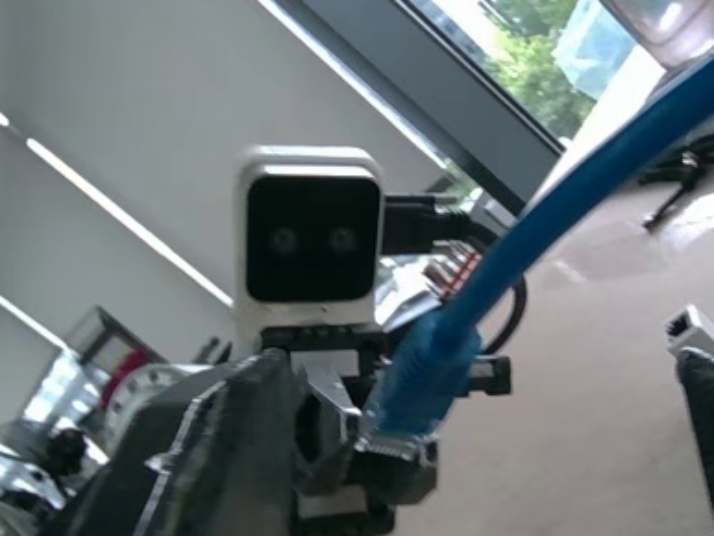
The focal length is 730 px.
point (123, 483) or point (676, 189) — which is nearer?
point (123, 483)

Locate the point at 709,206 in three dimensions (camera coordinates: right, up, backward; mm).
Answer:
(223, 39, -449)

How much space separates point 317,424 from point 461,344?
0.11m

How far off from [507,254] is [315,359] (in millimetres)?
149

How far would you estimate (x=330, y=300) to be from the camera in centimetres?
23.9

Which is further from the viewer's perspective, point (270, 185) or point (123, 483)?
point (270, 185)

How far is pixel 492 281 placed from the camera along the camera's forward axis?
87mm

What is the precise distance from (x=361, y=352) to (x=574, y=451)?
7.59 inches

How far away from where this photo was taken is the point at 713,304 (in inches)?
14.40

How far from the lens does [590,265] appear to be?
54.2 centimetres

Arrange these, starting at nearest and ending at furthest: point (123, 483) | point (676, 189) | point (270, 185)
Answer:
1. point (123, 483)
2. point (270, 185)
3. point (676, 189)

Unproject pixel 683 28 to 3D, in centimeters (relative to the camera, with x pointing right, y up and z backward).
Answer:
(28.7, 21.1, -63.0)

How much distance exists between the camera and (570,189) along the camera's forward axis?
0.08m

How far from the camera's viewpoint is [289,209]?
224 mm

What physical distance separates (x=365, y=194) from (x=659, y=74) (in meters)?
0.59

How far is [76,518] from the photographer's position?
0.06 m

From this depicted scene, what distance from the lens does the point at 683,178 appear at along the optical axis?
0.50 metres

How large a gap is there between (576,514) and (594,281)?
0.22 m

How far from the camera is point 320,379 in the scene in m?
0.21

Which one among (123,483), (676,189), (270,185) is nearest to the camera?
(123,483)

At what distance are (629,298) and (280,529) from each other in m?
0.41

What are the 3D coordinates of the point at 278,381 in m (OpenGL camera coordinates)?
(-0.010, -0.015, -0.093)
